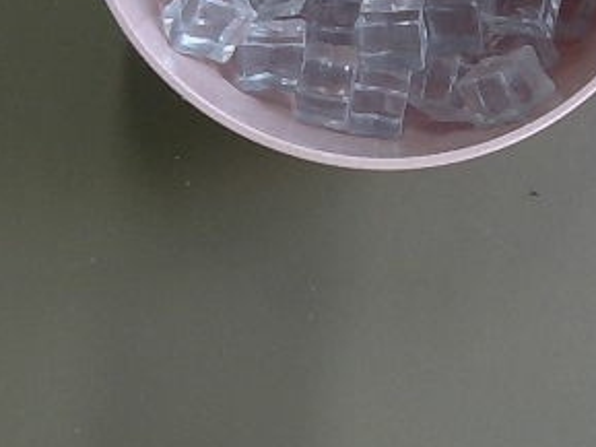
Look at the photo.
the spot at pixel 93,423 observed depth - 15.7 inches
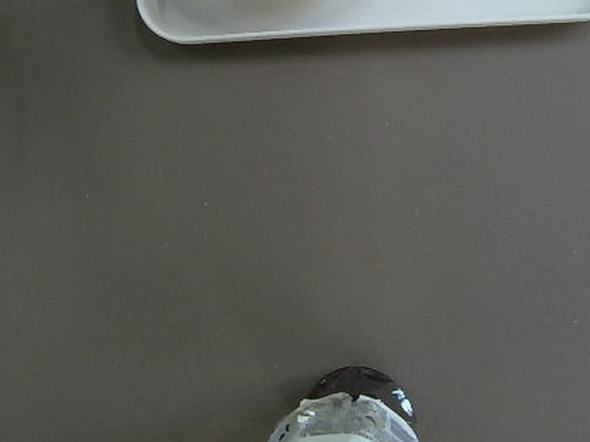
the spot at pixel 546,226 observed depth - 14.9 inches
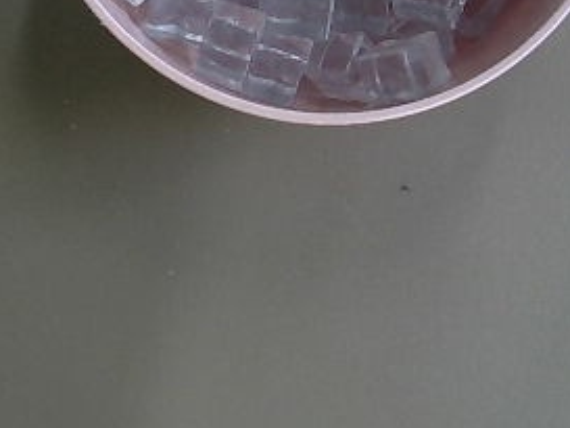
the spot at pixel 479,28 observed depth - 13.8 inches
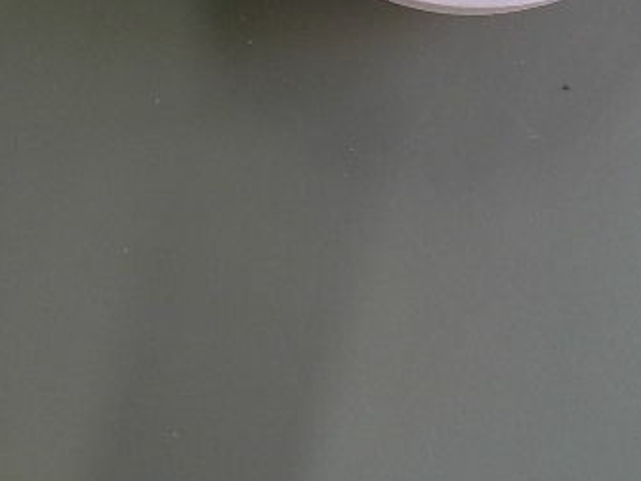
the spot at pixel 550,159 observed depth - 14.8 inches
